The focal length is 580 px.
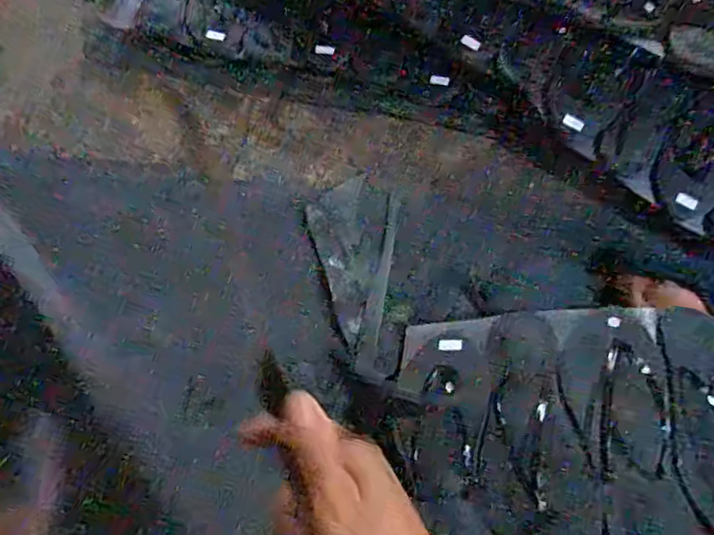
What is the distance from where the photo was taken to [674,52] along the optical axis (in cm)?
68.1

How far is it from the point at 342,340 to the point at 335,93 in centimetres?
33.6

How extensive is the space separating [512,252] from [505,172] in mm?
105

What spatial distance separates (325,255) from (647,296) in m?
0.365

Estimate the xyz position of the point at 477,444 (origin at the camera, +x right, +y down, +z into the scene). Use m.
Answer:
(0.123, 0.182, 0.599)

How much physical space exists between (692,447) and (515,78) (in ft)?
1.537

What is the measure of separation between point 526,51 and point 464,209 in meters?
0.213

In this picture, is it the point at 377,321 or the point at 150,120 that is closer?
the point at 377,321

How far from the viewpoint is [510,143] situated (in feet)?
2.435

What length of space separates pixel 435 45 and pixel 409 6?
0.061 meters

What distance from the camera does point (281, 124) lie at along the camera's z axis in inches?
30.70

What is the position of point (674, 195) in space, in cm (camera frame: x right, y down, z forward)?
(35.2, -8.0, 64.8)

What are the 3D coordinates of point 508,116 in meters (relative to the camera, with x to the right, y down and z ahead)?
(0.193, -0.192, 0.744)

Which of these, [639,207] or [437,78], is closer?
[639,207]

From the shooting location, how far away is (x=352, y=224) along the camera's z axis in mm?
739

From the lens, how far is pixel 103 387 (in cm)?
57.3

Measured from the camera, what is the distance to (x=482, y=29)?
74.9 cm

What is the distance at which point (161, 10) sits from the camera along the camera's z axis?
0.788m

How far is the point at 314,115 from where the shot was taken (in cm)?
77.6

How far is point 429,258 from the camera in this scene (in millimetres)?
724

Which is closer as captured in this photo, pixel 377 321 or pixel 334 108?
pixel 377 321
